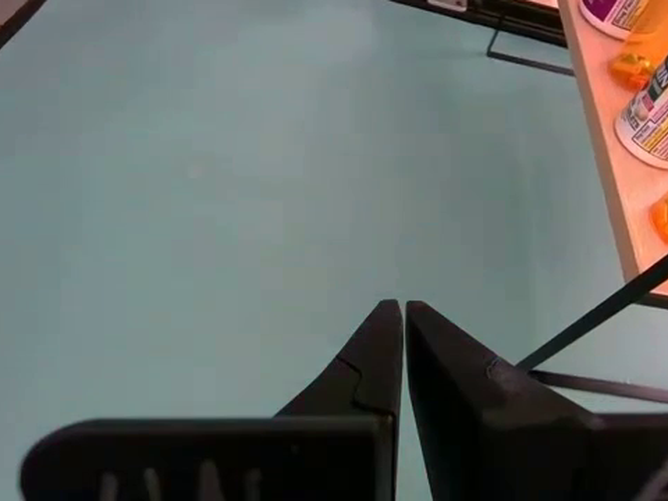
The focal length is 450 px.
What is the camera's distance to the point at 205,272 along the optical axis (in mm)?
357

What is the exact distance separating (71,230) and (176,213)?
7.6 centimetres

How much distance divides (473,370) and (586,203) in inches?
17.24

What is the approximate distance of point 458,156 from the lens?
45.1 centimetres

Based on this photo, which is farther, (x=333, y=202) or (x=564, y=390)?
(x=333, y=202)

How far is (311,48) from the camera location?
1.688 feet

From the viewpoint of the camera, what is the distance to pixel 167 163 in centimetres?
40.7

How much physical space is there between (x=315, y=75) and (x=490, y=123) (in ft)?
0.644

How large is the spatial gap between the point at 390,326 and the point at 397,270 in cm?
28.8

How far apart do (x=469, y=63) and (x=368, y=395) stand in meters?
0.555

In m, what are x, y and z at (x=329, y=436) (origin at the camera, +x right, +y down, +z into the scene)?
(0.000, 0.014, 0.035)

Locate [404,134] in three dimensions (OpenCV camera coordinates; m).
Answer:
(0.072, -0.118, 0.458)

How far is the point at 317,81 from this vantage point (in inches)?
19.12

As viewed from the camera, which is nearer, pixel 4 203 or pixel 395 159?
pixel 4 203

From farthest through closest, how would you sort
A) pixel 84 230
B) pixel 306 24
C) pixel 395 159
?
pixel 306 24
pixel 395 159
pixel 84 230

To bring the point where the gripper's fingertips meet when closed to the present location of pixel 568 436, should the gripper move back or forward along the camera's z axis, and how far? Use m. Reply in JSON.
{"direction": "back", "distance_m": 0.069}

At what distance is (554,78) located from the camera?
1.775 ft

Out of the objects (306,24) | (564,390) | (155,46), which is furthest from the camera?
(306,24)

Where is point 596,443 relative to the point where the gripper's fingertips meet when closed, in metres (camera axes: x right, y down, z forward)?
(0.002, -0.003, -0.073)

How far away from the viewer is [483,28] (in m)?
0.579

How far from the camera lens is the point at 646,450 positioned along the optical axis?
0.034 m

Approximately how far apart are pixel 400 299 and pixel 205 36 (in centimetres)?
36.2

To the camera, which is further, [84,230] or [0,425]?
[84,230]

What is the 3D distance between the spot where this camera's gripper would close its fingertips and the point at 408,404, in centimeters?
23.0

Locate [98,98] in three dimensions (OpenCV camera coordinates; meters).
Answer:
(-0.218, -0.142, 0.438)

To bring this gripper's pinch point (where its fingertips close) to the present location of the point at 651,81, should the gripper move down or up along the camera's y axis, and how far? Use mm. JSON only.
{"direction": "up", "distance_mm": 115}

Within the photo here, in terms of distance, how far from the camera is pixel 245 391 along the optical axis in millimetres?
313
